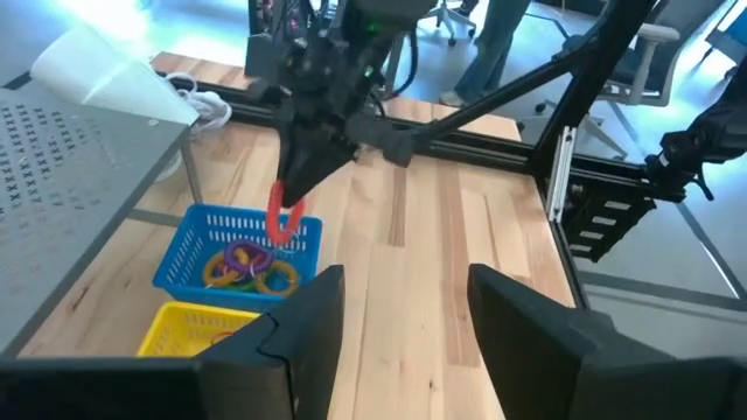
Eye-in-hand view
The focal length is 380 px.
[request] Work out how much the end effector should move sideways and vertically to point at the yellow basket near (190, 326). Answer in centimeters. Answer in JSON. Count right and down as positive.
[reply] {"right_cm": -18.9, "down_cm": 17.0}
[request] In this image, how far are the gripper's fingertips from the blue basket near (216, 225)? Answer in centimeters. Answer in JSON.
[reply] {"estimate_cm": 39.5}
[request] What's the along-axis gap between the gripper tips and the yellow basket near (190, 326)? Answer in centimeters. Answer in JSON.
[reply] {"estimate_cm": 20.6}
